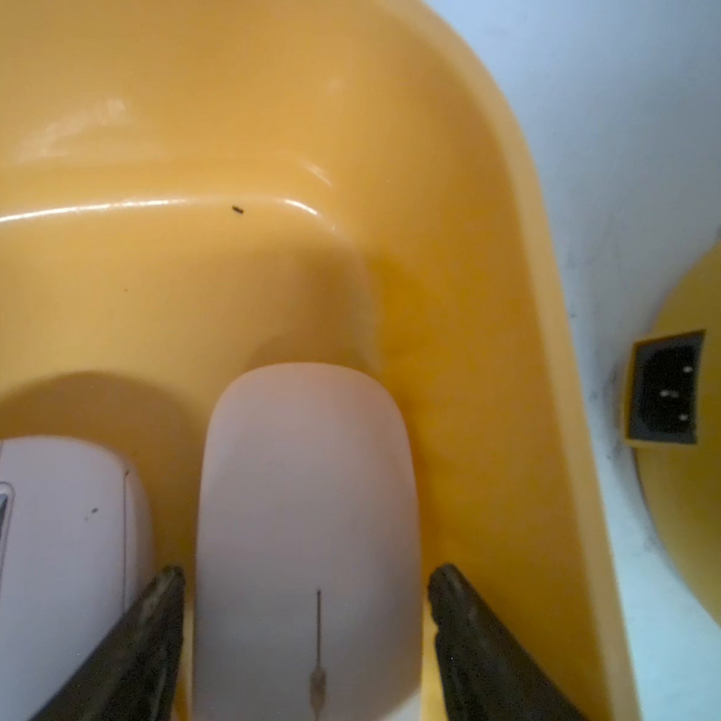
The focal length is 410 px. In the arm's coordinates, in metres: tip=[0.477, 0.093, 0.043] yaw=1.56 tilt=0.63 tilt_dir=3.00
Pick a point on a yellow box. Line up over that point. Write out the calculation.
Yellow box: at (517, 311)
Spot straight below the gripper: (312, 587)
Error right in the image ~ 0.034 m
Error up in the image ~ 0.054 m
Image right, in the arm's axes = (cos(yaw), sin(yaw)) = (cos(1.56), sin(1.56)) = (0.011, 1.000)
Image up, in the arm's axes = (-sin(yaw), cos(yaw)) = (-1.000, 0.011)
Move = error right * image right + error up * image up = 0.034 * (0.011, 1.000) + 0.054 * (-1.000, 0.011) = (-0.054, 0.035) m
Goal = tip + move = (0.477, 0.093) + (-0.054, 0.035) = (0.423, 0.128) m
Distance to move = sqrt((-0.054)**2 + 0.035**2) = 0.064 m
Lined up to begin with (within 0.02 m)? 0.064 >= 0.02, so no
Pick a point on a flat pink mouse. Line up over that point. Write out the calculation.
Flat pink mouse: at (303, 474)
Spot straight below the gripper: (312, 587)
Error right in the image ~ -0.002 m
Error up in the image ~ 0.023 m
Image right, in the arm's axes = (cos(yaw), sin(yaw)) = (cos(1.56), sin(1.56)) = (0.011, 1.000)
Image up, in the arm's axes = (-sin(yaw), cos(yaw)) = (-1.000, 0.011)
Move = error right * image right + error up * image up = -0.002 * (0.011, 1.000) + 0.023 * (-1.000, 0.011) = (-0.023, -0.002) m
Goal = tip + move = (0.477, 0.093) + (-0.023, -0.002) = (0.454, 0.091) m
Distance to move = sqrt((-0.023)**2 + (-0.002)**2) = 0.023 m
Lined up to begin with (within 0.02 m)? 0.023 >= 0.02, so no
